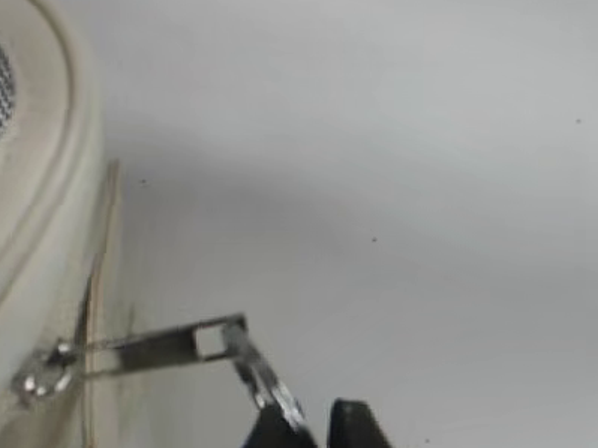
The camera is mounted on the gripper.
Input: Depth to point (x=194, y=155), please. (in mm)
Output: 310
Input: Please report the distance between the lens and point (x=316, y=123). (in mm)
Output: 314
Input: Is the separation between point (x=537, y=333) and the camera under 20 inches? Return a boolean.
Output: True
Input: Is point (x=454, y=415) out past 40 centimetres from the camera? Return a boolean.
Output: False
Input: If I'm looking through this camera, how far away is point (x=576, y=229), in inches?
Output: 11.0
